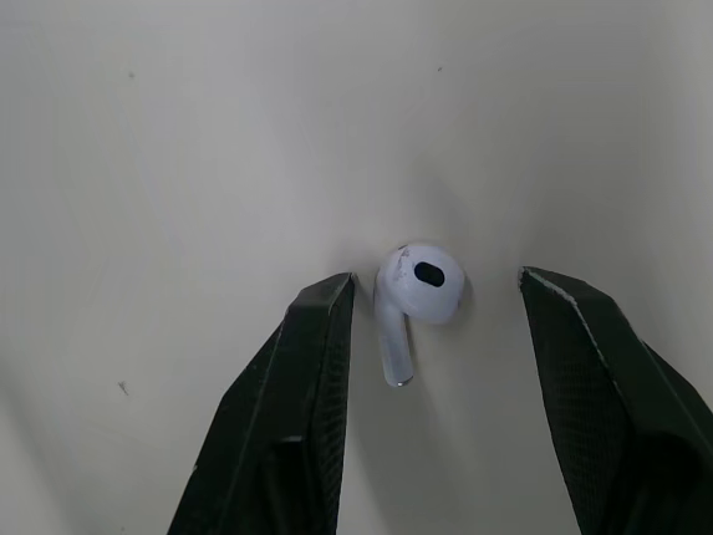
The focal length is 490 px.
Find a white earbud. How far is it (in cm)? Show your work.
Pixel: (418, 280)
Edges: (380, 345), (444, 250)
Span in the image = √((444 - 380)² + (345 - 250)²) = 115 px
Physical span ≈ 2.4 cm
Distance = focal length · physical span / span in the image = 490 · 2.4 / 115 = 10.2 cm
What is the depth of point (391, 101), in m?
0.095
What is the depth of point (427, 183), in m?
0.097
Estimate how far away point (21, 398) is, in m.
0.107
